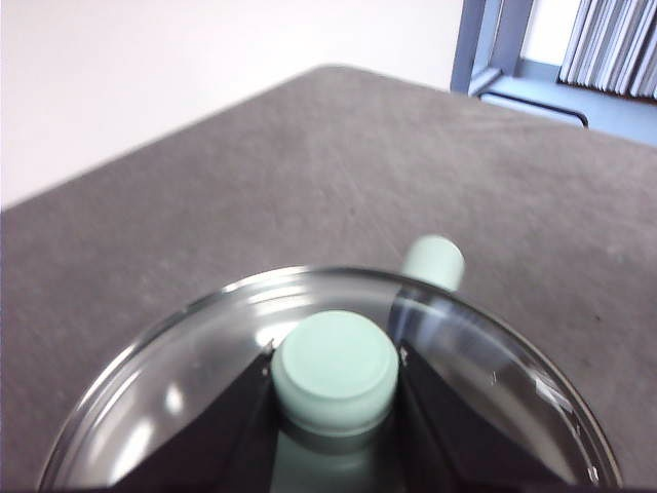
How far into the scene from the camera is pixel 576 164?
580 millimetres

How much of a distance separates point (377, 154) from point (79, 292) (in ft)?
1.188

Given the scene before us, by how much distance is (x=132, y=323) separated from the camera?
364 mm

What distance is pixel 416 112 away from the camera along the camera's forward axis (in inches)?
26.91

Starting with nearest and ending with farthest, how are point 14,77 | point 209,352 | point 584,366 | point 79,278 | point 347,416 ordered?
point 347,416, point 209,352, point 584,366, point 79,278, point 14,77

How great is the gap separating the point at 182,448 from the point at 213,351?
3.30 inches

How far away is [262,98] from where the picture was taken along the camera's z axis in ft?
2.305

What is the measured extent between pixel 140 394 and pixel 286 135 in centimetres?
50.5

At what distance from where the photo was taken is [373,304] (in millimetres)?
171

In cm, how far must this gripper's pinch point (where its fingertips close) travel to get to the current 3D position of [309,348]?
3.1

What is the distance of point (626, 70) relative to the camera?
2.705 m

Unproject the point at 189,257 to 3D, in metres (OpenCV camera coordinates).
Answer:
(-0.134, 0.009, 0.425)

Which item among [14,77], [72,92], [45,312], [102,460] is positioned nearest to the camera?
[102,460]

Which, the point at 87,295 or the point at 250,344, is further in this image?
the point at 87,295

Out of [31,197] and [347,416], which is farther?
[31,197]

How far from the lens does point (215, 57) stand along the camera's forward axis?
2.039 feet

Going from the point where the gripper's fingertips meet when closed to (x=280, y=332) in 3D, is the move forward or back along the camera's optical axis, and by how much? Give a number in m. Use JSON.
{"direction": "forward", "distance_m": 0.031}

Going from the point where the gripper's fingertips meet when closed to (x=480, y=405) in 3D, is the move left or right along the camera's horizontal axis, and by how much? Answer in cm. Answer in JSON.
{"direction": "right", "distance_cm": 4.6}

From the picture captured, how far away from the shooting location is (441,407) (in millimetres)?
86

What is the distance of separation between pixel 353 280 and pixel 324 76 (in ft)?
2.210

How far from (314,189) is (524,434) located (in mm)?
405

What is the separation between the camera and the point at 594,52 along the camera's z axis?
2747 mm

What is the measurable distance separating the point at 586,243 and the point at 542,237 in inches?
1.63

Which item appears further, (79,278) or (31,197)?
(31,197)

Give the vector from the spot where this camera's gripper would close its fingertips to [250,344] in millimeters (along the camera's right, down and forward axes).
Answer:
(-29, 7, 29)

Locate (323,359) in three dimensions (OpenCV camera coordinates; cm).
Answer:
(-0.3, 2.4, 10.1)

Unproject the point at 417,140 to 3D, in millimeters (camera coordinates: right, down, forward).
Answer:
(107, -141, 617)
